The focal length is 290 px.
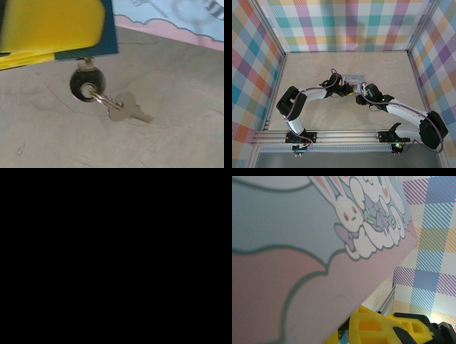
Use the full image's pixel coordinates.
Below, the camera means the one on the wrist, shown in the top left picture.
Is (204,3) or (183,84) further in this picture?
(183,84)

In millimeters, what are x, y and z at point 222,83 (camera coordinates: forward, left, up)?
(171, -64, 0)

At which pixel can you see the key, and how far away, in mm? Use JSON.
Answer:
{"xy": [84, 84], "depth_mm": 119}

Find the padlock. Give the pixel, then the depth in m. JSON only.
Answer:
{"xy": [107, 27], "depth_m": 0.107}

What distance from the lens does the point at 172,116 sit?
17.8cm

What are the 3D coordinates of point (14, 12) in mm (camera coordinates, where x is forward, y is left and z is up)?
(77, 27, 20)

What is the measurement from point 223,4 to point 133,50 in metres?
0.088

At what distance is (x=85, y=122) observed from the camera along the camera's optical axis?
0.199 metres

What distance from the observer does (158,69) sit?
187 mm

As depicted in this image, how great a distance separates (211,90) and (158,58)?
0.038 m

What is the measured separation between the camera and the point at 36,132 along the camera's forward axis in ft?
0.697

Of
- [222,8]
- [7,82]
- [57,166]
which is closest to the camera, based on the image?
[222,8]

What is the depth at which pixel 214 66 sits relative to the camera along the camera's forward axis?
0.573 feet

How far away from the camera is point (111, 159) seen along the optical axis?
7.37 inches

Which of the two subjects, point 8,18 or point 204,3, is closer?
point 8,18

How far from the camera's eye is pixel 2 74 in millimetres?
235

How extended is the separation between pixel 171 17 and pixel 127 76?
7.3cm

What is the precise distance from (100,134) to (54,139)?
0.121 ft

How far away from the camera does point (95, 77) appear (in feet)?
0.392
